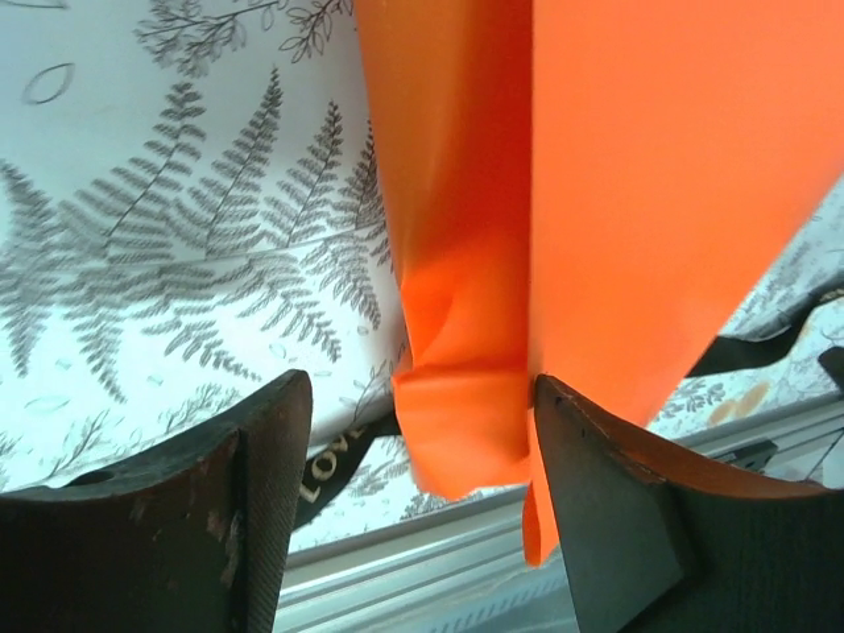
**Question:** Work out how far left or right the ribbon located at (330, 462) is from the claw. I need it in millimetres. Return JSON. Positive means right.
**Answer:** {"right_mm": -37}

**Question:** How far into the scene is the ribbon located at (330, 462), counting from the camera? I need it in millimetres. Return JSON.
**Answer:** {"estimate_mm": 214}

